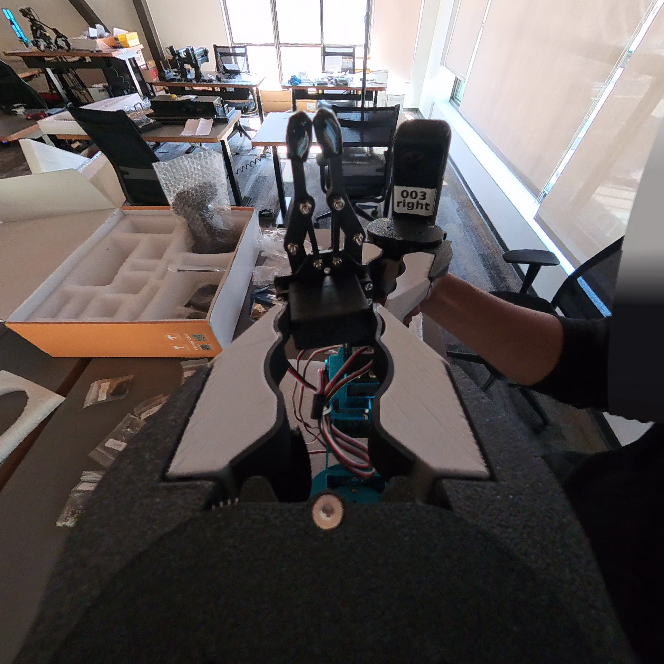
### Estimate depth: the point at (73, 424).
1) 0.179 m
2) 0.384 m
2)

### What is the true 3D distance from the black servo block near (328, 305) to the point at (73, 424)?
1) 0.452 m
2) 0.653 m
3) 0.313 m
1)

### Give the depth of the black servo block near (328, 305) relative to the camera.
1) 0.032 m
2) 0.053 m
3) 0.141 m
4) 0.086 m
3)

### Would the bubble-wrap bag near (201, 201) be more than 0.9 m from the camera in this shot?
1) No
2) Yes
1)

### Given the point at (510, 101) and the office chair near (531, 258), return the one farther from the camera.
1) the office chair near (531, 258)
2) the point at (510, 101)
2)

### Which has the larger depth value, the point at (180, 310) or the point at (328, 150)?
1) the point at (328, 150)
2) the point at (180, 310)
2)

### Estimate how far from the lens the point at (226, 5) is.
1) 1.539 m
2) 0.921 m
3) 2.572 m
4) 4.296 m
4)

### please estimate depth for the point at (28, 50)
1) 1.731 m
2) 3.120 m
2)

